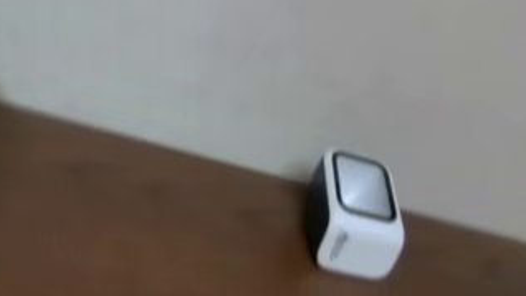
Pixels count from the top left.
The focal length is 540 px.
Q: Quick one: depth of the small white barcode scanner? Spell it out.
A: fifty-four centimetres
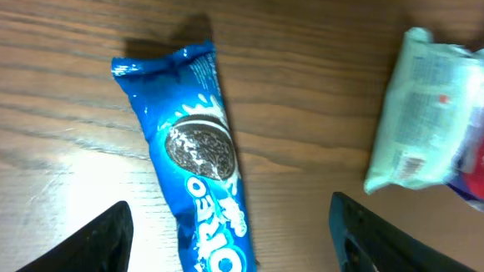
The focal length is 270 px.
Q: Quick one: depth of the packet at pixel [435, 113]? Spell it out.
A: nineteen centimetres
